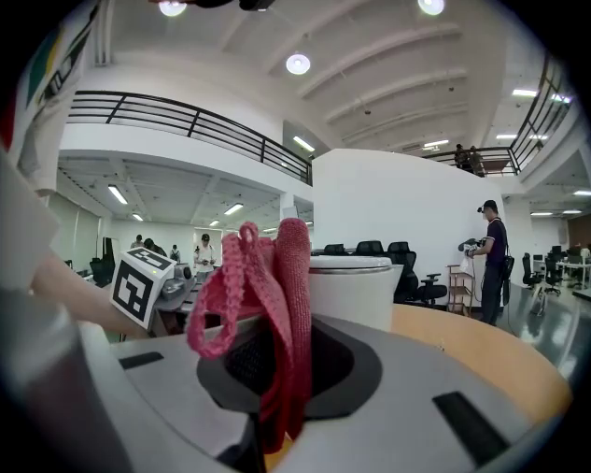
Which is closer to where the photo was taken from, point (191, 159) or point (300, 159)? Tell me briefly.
Point (191, 159).
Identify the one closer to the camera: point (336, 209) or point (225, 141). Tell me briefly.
I'd say point (225, 141).
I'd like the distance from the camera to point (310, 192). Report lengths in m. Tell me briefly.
Roughly 3.39 m.
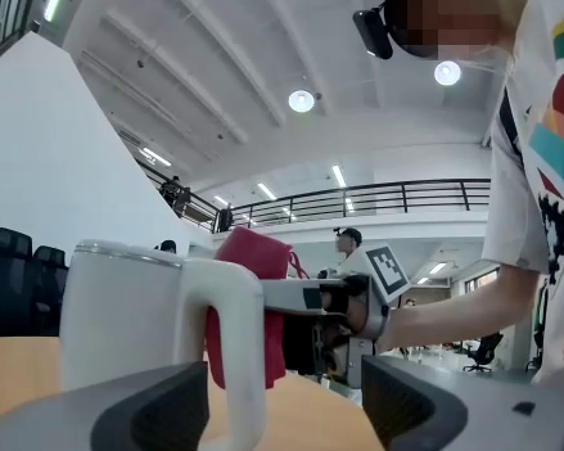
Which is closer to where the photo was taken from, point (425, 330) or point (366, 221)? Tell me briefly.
Point (425, 330).
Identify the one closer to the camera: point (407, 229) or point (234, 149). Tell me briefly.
I'd say point (407, 229).
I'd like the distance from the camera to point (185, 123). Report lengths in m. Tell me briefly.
Roughly 5.42 m.
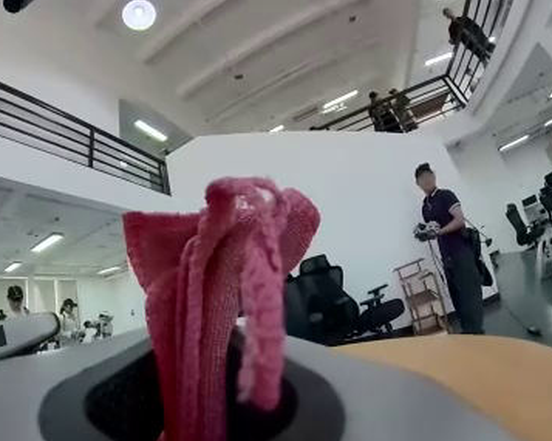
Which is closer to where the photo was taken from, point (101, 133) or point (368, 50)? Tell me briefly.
Point (101, 133).
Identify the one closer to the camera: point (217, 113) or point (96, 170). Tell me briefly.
I'd say point (96, 170).
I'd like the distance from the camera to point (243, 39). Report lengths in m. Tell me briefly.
Roughly 4.34 m.
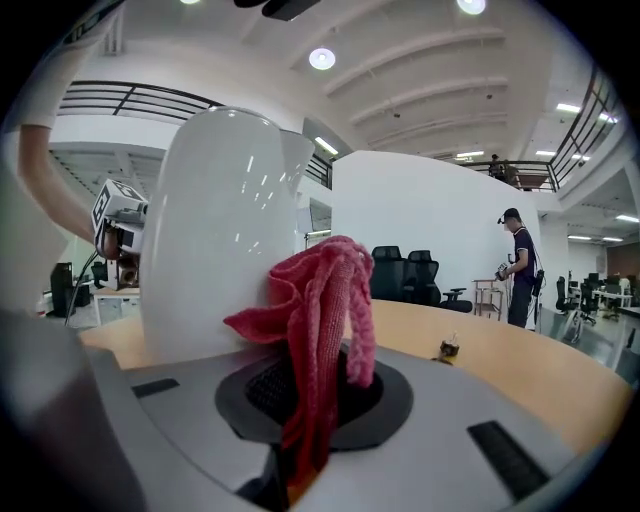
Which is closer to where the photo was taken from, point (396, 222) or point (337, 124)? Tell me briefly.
Point (396, 222).
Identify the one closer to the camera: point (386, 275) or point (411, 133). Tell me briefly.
I'd say point (386, 275).
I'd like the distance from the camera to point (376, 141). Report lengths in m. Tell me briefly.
Roughly 4.62 m.
